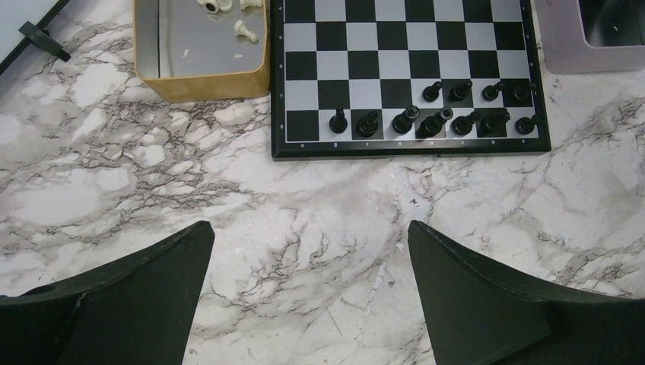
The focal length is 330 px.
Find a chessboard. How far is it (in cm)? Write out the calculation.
Location: (406, 77)
Endpoints: (271, 79), (540, 76)
Size in the image = sqrt((540 - 271)**2 + (79 - 76)**2) = 269 px
True size ~ 27.9 cm
Distance from the camera = focal length * true size / size in the image = 330 * 27.9 / 269 = 34.2 cm
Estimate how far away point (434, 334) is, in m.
0.12
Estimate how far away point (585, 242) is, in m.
0.33
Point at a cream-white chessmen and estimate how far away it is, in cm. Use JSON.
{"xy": [240, 30], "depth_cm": 33.9}
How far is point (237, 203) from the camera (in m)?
0.33
